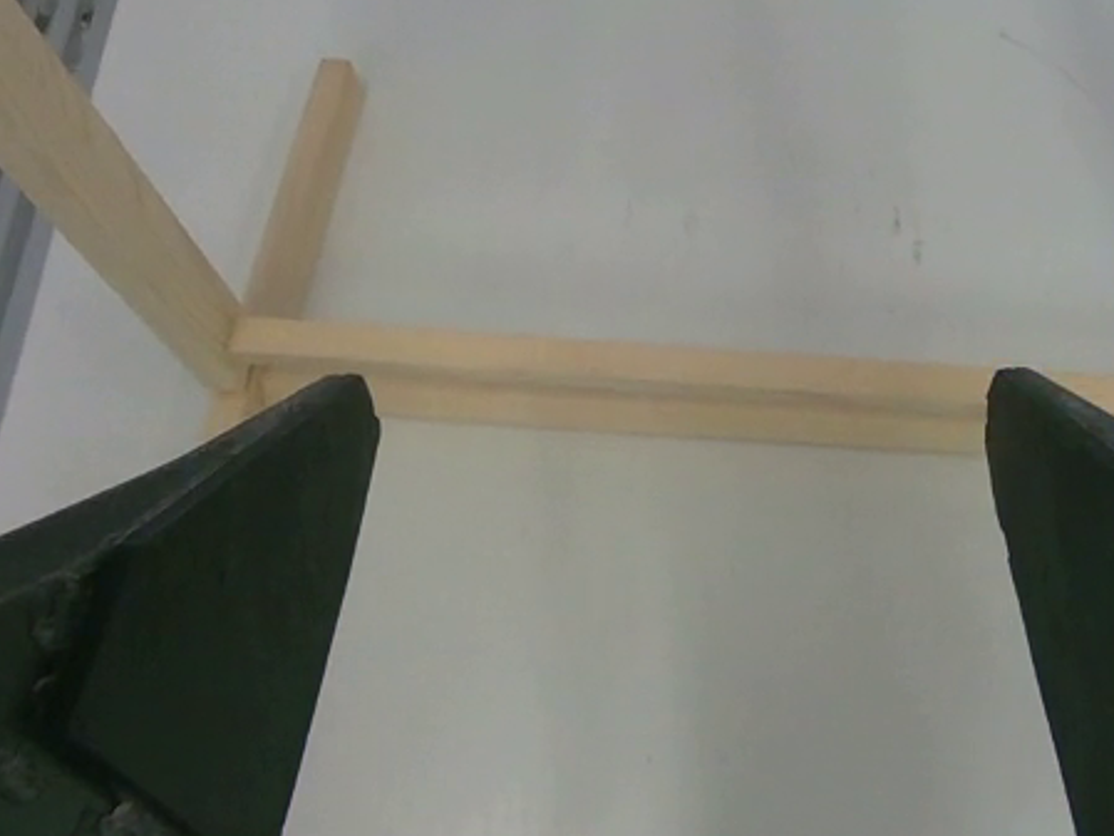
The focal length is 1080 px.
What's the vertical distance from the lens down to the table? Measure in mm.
352

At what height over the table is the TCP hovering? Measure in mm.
214

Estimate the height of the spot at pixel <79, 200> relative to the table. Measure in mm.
139

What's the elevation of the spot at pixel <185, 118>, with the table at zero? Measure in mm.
0

